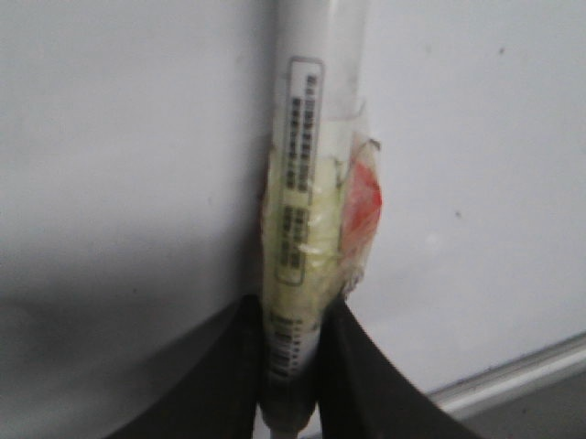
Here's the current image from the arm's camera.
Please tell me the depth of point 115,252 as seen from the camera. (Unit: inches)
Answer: That's 4.1 inches.
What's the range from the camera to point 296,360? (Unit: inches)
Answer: It's about 3.8 inches away.
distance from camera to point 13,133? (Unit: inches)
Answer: 3.4 inches.
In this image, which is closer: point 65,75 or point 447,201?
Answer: point 65,75
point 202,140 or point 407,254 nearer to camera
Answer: It looks like point 202,140 is nearer.
